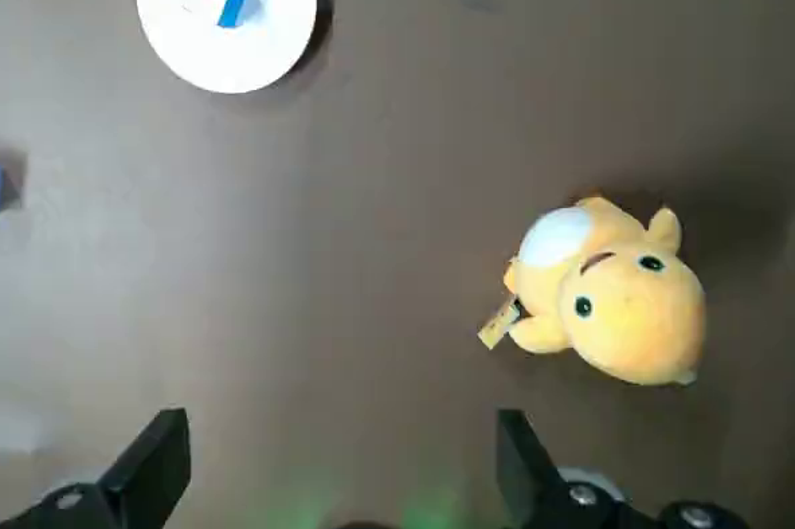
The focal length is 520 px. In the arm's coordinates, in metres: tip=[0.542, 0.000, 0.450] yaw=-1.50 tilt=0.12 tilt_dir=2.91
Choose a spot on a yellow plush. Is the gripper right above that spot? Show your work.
Yellow plush: pixel (603, 286)
Where the gripper would land: (383, 190)
Offset right in the image ~ 0.174 m
Offset up in the image ~ -0.046 m
Image right, in the arm's axes = (cos(yaw), sin(yaw)) = (cos(-1.50), sin(-1.50)) = (0.071, -0.997)
Image up, in the arm's axes = (-sin(yaw), cos(yaw)) = (0.997, 0.071)
Move = offset right * image right + offset up * image up = 0.174 * (0.071, -0.997) + (-0.046) * (0.997, 0.071) = (-0.034, -0.177) m
Goal = tip + move = (0.542, 0.000) + (-0.034, -0.177) = (0.508, -0.177) m
Length of the move = sqrt((-0.034)**2 + (-0.177)**2) = 0.180 m
Lined up (within 0.02 m)? 0.180 >= 0.02, so no
